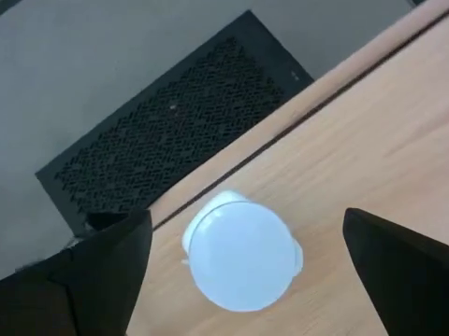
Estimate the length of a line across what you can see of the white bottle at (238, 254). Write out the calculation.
Actual span ≈ 4.2 cm
Edge pixels: (202, 291), (278, 215)
Span in pixels = √((278 - 202)² + (291 - 215)²) = 107 px
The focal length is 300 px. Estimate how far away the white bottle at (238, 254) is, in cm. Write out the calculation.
Depth = focal length × actual span / span in pixels = 300 × 4.2 / 107 = 11.8 cm
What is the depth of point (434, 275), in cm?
6.7
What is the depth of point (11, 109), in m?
1.249
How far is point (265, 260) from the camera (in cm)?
12.0
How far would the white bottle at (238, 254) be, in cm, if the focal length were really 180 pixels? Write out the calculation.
Depth = focal length × actual span / span in pixels = 180 × 4.2 / 107 = 7.1 cm
